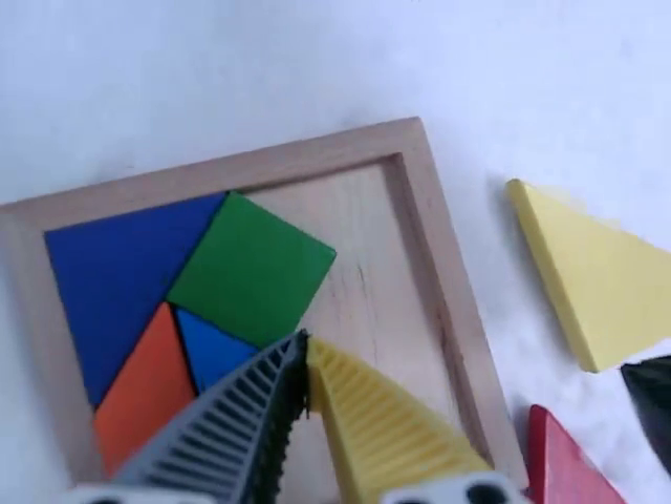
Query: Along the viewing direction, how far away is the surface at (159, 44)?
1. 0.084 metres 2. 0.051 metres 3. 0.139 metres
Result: 3
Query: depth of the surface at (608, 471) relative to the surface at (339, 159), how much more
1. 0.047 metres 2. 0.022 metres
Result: 2
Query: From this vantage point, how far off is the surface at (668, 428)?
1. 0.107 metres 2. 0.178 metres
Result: 1
